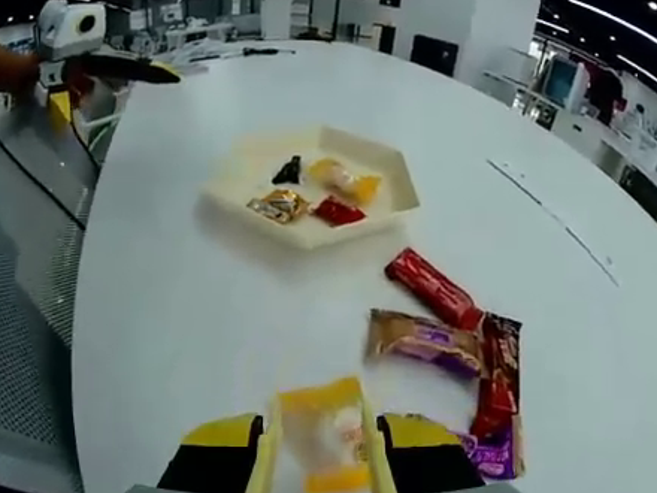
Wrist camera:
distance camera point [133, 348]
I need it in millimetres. About 179 millimetres
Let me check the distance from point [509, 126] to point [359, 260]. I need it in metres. About 0.739 metres
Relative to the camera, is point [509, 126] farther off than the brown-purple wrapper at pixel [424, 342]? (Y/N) Y
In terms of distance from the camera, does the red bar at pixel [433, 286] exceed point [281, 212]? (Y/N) N
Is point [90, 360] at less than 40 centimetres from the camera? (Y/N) Y
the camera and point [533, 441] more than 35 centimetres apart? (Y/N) N
